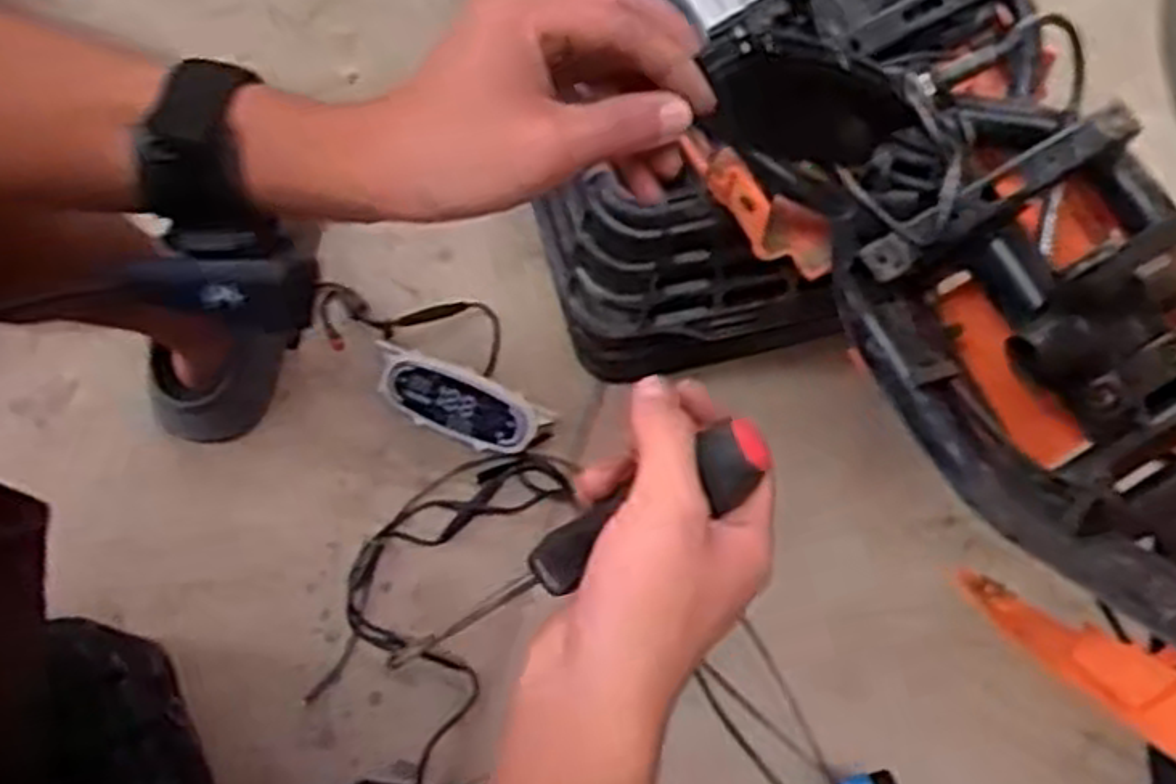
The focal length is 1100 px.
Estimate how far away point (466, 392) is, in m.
0.828
